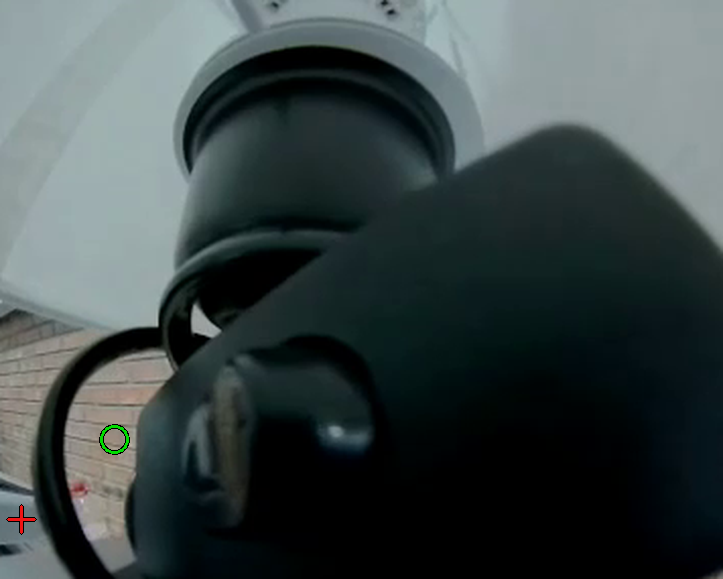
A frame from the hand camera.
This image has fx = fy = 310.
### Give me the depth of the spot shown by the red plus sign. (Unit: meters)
0.066

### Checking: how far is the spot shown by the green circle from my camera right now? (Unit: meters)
0.578

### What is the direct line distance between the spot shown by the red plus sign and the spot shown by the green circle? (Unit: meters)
0.752

